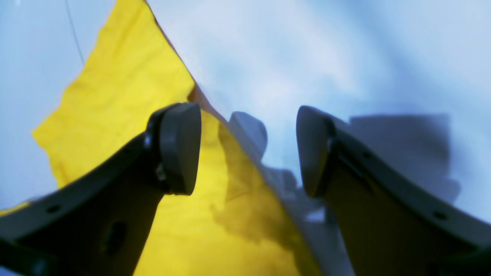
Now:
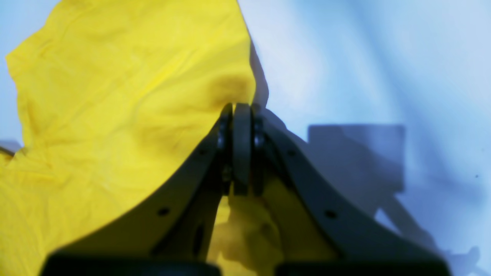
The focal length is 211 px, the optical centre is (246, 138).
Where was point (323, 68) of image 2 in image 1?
[266, 94]
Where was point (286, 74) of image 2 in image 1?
[242, 104]
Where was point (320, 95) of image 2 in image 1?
[269, 115]
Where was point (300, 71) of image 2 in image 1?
[251, 100]
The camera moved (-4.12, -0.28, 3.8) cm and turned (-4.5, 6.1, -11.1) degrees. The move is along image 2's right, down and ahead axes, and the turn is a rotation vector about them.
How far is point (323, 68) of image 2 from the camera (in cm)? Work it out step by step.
Same point in image 1: (266, 94)
Lens distortion: small
Without the rotation = (266, 94) rotated by (4.5, -6.1, 11.1) degrees = (254, 79)
Parallax in x = 254 - 323 = -69 px
Pixels from centre = 254 - 246 = 8 px
Depth = (focal length * move right - pixels from centre * move ahead) / parallax = (211 * (-4.12) - 8 * 3.8) / (-69) = (-869.32 - 30.4) / (-69) = -899.72 / (-69) = 13.0 cm
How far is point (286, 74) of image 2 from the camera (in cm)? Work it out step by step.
Same point in image 1: (242, 104)
Lens distortion: small
Without the rotation = (242, 104) rotated by (4.5, -6.1, 11.1) degrees = (228, 84)
Parallax in x = 228 - 286 = -58 px
Pixels from centre = 228 - 246 = -18 px
Depth = (focal length * move right - pixels from centre * move ahead) / parallax = (211 * (-4.12) - (-18) * 3.8) / (-58) = (-869.32 - (-68.4)) / (-58) = -800.92 / (-58) = 13.8 cm
